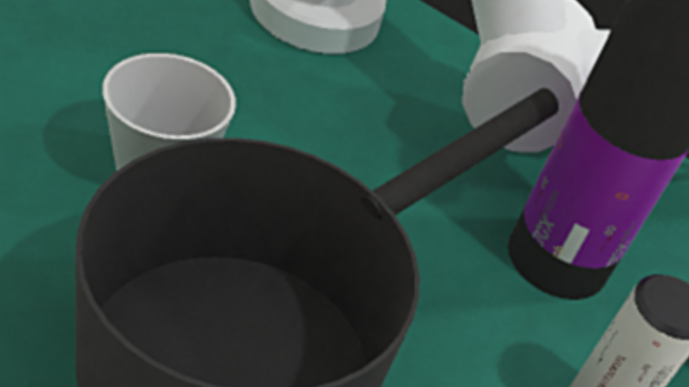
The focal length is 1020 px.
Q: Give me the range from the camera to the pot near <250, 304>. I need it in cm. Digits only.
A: 72.2
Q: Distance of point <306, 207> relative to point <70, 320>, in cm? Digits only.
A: 17.1
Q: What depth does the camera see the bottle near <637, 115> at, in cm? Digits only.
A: 67.2
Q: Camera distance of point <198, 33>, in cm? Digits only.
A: 93.1
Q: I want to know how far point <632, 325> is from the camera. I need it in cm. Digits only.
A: 62.9
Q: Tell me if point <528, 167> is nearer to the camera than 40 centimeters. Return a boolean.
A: false
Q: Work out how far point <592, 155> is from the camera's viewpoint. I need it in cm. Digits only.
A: 70.8
